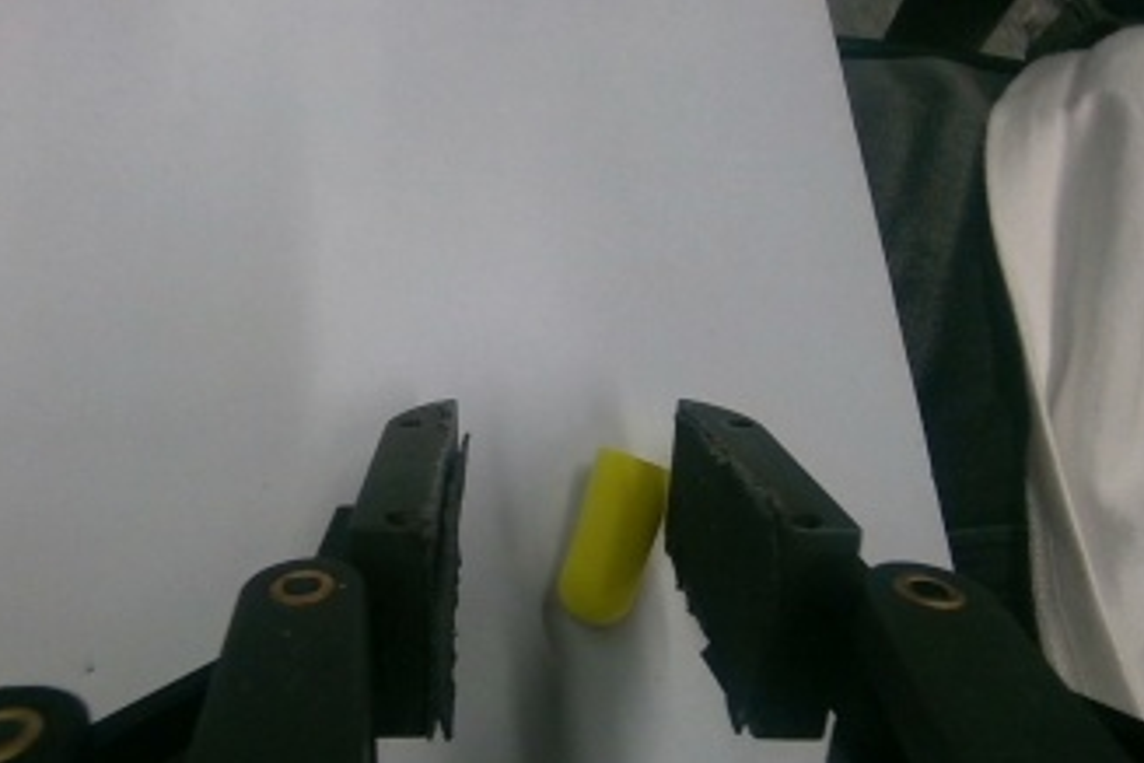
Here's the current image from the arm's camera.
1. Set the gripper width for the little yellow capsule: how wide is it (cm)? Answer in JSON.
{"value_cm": 1.1}
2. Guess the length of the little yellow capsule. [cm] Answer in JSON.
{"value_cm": 2.6}
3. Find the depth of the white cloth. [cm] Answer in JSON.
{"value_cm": 19.2}
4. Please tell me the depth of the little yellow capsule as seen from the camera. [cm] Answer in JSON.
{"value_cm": 11.4}
